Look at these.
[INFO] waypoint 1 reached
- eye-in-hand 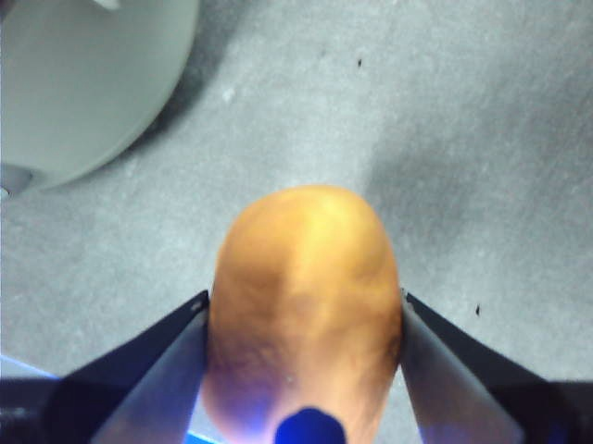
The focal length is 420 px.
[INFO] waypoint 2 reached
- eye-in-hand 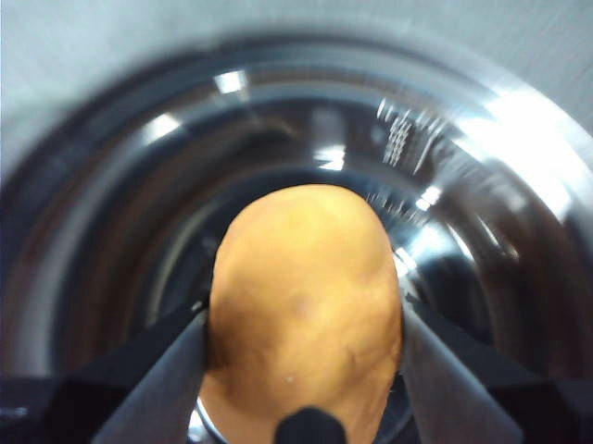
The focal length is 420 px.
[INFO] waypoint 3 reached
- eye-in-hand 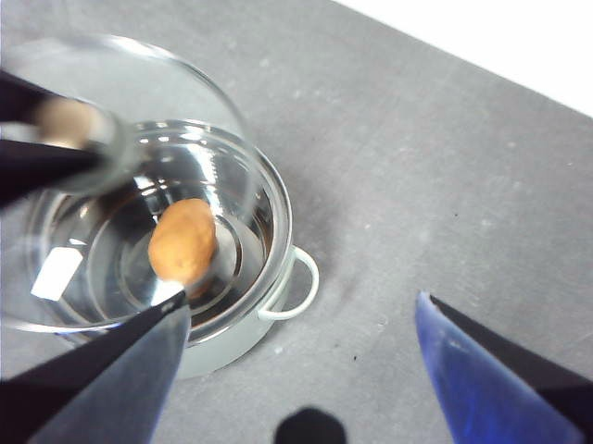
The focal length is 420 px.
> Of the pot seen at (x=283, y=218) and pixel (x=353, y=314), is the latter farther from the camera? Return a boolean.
True
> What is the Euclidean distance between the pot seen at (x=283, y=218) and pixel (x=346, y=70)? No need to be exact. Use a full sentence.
From the pot seen at (x=283, y=218) to pixel (x=346, y=70) it is 380 millimeters.
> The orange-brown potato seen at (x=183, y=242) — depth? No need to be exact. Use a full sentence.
The z-distance from the camera to the orange-brown potato seen at (x=183, y=242) is 404 millimeters.
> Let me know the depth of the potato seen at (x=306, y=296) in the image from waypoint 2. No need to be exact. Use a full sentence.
The potato seen at (x=306, y=296) in the image from waypoint 2 has a depth from the camera of 97 millimeters.
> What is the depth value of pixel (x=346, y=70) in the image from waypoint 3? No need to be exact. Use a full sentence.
The estimated depth of pixel (x=346, y=70) in the image from waypoint 3 from the camera is 672 millimeters.
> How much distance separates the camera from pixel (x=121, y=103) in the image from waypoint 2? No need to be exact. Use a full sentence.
The picture puts pixel (x=121, y=103) in the image from waypoint 2 at a depth of 174 millimeters.
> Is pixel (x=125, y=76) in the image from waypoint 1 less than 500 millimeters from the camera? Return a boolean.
True
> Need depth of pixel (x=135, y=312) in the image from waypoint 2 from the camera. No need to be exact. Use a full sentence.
The estimated depth of pixel (x=135, y=312) in the image from waypoint 2 from the camera is 212 millimeters.
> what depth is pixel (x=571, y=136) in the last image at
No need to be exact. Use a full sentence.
Pixel (x=571, y=136) in the last image has a depth from the camera of 636 millimeters.
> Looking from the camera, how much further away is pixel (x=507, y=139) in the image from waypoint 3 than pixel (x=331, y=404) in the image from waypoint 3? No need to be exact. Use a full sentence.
Pixel (x=507, y=139) in the image from waypoint 3 is farther from the camera than pixel (x=331, y=404) in the image from waypoint 3 by 183 millimeters.
